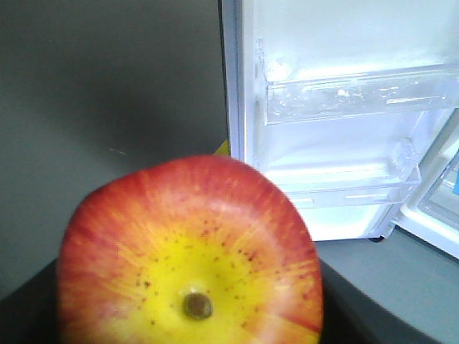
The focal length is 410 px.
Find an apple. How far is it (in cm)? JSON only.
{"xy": [189, 243], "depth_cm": 9.6}
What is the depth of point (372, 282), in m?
1.089
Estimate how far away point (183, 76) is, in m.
1.588
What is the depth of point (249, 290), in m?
0.093
